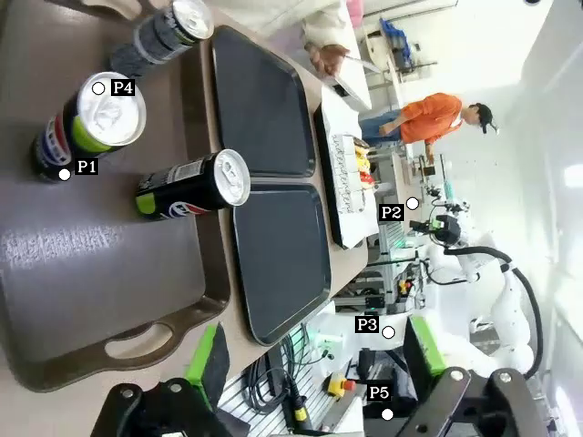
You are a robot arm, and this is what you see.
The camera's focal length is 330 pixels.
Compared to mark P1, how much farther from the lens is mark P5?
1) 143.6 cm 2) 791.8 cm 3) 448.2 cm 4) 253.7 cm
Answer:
4)
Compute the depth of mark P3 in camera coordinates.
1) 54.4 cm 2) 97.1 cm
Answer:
2)
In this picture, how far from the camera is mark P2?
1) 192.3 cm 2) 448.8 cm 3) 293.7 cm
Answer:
3)
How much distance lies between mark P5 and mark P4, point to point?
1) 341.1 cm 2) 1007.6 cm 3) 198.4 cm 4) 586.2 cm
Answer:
1)
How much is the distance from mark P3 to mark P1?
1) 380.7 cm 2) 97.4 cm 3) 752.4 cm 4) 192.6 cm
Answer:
2)
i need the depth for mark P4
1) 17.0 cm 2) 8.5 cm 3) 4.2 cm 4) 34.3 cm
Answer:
1)
